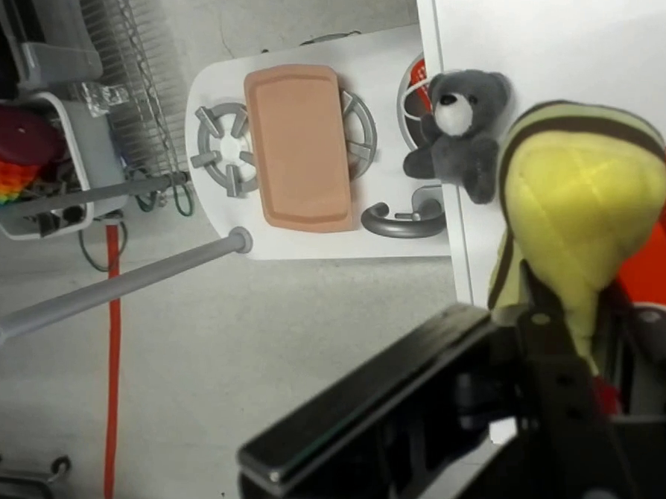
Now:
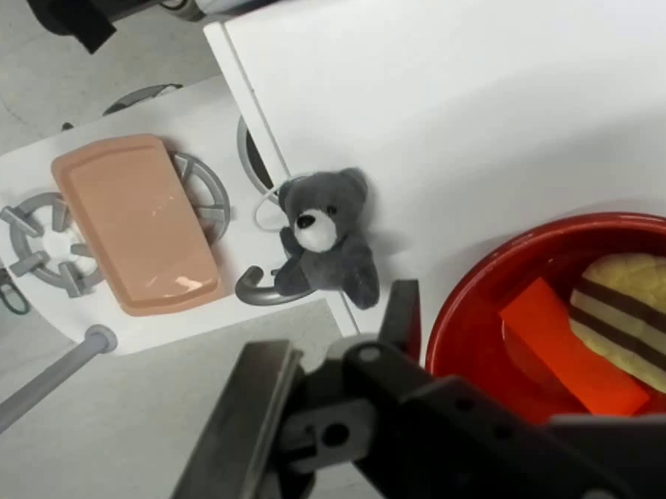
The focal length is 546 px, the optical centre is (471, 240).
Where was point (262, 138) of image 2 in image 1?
[429, 31]
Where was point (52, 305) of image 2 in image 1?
[212, 201]
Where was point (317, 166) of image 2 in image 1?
[470, 66]
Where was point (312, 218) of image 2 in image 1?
[454, 98]
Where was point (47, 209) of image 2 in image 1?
[231, 116]
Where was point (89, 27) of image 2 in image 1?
out of view
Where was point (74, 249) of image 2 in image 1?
[242, 155]
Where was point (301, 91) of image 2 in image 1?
out of view
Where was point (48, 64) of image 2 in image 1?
[264, 8]
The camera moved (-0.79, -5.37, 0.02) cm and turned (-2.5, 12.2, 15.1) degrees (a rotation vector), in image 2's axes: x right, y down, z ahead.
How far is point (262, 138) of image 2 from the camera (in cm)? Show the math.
In image 1: (429, 31)
Lens distortion: small
Corrected for the turn = (429, 31) rotated by (2.5, -12.2, -15.1) degrees = (246, 27)
Shift in y = 27 - 138 = -111 px
Pixels from centre = 27 - 240 = -213 px
Depth = (focal length * move down - pixels from centre * move ahead) / shift = (546 * (-5.37) - (-213) * 0.02) / (-111) = (-2932.02 - (-4.26)) / (-111) = -2927.76 / (-111) = 26.4 cm
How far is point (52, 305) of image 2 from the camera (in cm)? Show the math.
In image 1: (212, 201)
Lens distortion: small
Corrected for the turn = (212, 201) rotated by (2.5, -12.2, -15.1) degrees = (47, 265)
Shift in y = 265 - 305 = -40 px
Pixels from centre = 265 - 240 = 25 px
Depth = (focal length * move down - pixels from centre * move ahead) / shift = (546 * (-5.37) - 25 * 0.02) / (-40) = (-2932.02 - 0.5) / (-40) = -2932.52 / (-40) = 73.3 cm
